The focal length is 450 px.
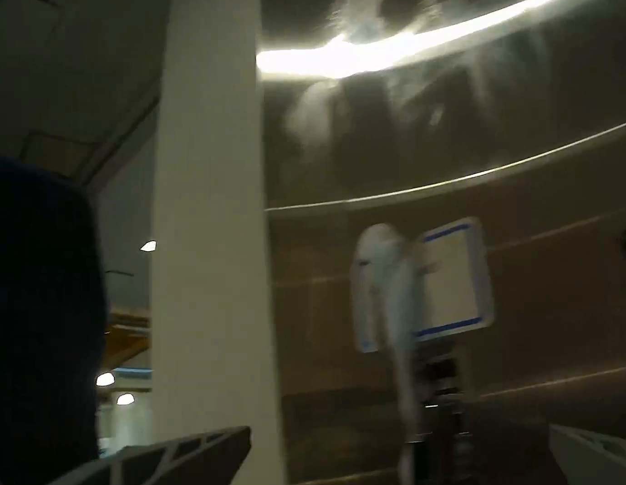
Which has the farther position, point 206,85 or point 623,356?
point 206,85

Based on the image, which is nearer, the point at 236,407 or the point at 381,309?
the point at 381,309

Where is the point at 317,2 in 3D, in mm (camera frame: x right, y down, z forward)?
(1, -208, 395)

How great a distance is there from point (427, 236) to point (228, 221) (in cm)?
31.8

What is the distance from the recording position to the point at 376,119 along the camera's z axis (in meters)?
0.30

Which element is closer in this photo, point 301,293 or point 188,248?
point 301,293

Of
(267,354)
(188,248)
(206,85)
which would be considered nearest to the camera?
(267,354)

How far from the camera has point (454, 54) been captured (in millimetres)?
267

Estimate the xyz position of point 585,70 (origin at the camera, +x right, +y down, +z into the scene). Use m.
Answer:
(0.131, -0.089, 0.201)

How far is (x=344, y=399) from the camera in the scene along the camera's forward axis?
0.27 m

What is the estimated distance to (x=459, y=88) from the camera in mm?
258

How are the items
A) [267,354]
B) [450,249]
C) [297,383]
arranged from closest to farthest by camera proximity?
[450,249]
[297,383]
[267,354]

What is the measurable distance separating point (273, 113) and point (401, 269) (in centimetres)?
21.0

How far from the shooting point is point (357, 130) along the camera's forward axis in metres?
0.32

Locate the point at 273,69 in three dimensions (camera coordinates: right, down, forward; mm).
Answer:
(-37, -155, 419)

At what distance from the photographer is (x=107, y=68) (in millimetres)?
1840

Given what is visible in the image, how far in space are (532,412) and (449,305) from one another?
0.07 m

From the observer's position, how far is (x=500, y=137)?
229mm

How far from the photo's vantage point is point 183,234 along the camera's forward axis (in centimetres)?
60.2

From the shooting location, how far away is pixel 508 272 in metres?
0.21

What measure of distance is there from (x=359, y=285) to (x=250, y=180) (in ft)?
0.87

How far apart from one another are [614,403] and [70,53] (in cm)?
211.0

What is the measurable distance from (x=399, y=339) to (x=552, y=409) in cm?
9.4
